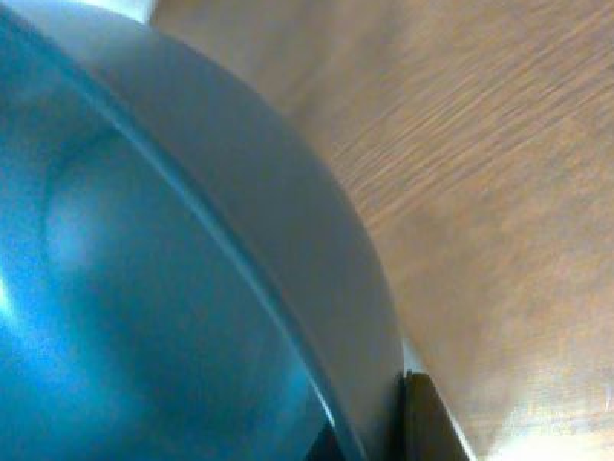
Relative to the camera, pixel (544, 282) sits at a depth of 0.259 m.
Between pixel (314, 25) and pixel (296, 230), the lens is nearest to pixel (296, 230).
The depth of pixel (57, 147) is 0.138 m.
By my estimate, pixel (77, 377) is 0.158 m from the camera.
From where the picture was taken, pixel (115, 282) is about 0.150 m away.
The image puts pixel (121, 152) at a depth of 0.135 m.
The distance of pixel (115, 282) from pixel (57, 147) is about 0.040 m.
